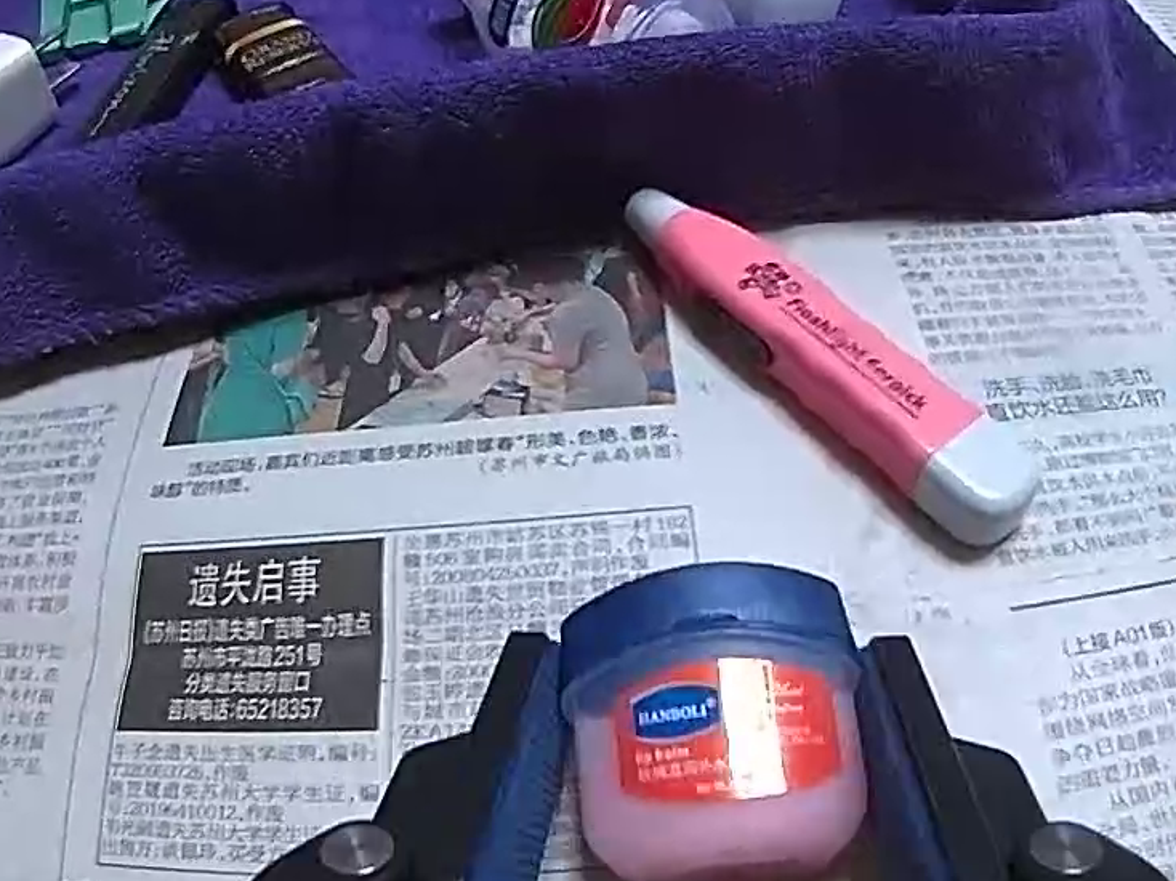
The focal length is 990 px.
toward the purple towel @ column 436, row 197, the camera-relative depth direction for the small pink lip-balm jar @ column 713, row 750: farther
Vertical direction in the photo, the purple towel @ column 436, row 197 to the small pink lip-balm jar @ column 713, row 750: down.
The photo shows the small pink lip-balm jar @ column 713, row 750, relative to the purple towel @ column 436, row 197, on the right.
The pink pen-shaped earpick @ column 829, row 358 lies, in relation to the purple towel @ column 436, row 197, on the right side of it in the image.
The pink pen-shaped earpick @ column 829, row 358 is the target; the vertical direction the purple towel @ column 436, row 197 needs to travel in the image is down.
